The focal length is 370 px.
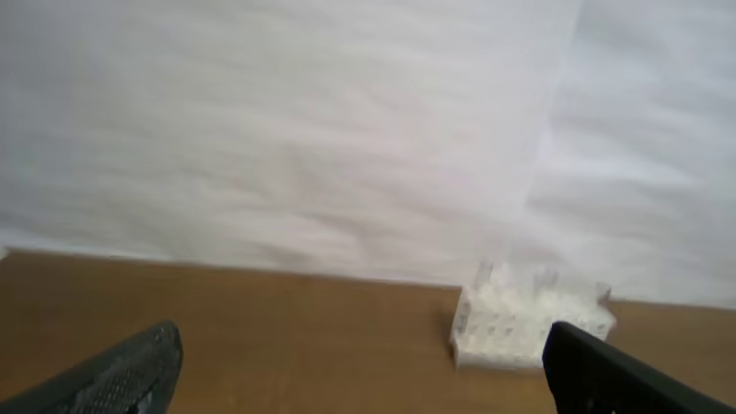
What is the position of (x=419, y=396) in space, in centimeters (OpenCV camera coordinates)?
(6.6, 21.6, 42.5)

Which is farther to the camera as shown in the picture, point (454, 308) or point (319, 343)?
point (454, 308)

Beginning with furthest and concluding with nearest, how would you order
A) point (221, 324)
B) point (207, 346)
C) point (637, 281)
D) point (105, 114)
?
point (637, 281) → point (105, 114) → point (221, 324) → point (207, 346)

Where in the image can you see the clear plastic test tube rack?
(528, 328)

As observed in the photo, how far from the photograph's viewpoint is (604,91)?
0.534m

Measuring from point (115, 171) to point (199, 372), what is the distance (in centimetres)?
33.8

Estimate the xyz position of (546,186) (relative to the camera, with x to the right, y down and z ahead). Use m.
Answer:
(0.294, -0.033, 0.587)

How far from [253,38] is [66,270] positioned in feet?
1.487

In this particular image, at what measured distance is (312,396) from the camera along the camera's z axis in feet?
1.343

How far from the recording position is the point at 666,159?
1.884ft

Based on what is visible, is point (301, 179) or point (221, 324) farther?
point (301, 179)

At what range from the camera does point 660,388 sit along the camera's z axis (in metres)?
0.065

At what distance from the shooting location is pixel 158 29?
19.33 inches

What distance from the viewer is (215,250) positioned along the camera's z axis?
617 mm

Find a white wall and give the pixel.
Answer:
(288,127)

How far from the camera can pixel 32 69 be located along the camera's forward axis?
506mm

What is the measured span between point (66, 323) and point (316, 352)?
1.047ft

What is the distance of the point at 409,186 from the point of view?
0.581 meters

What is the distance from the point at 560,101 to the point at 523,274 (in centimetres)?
28.9
